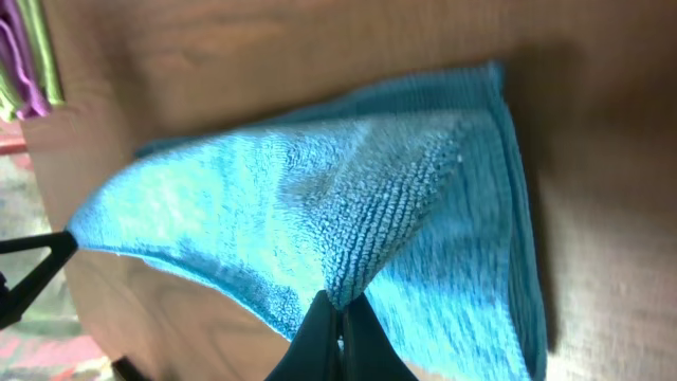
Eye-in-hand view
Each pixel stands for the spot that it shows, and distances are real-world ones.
Query: Judging from the image, how far is the point at column 415, row 280 from the point at column 179, row 363? Use a full sentence.
Result: Between the point at column 415, row 280 and the point at column 179, row 363, the distance is 36.8cm.
Query: Camera distance of the point at column 112, row 112? Use a full sentence.
Result: From the look of it, the point at column 112, row 112 is 33.3cm from the camera.
Query: Need the farther of the point at column 74, row 222 and the point at column 179, row 363 from the camera. Use a full sentence.
Result: Comparing the point at column 179, row 363 and the point at column 74, row 222, the more distant object is the point at column 179, row 363.
Query: What's the distance to the point at column 56, row 256 from the camera position? Use a full sentence.
Result: The range from the camera to the point at column 56, row 256 is 25.1cm.
Query: Quick sanity check: the point at column 139, row 151 more than 50cm out from the camera?
Result: No
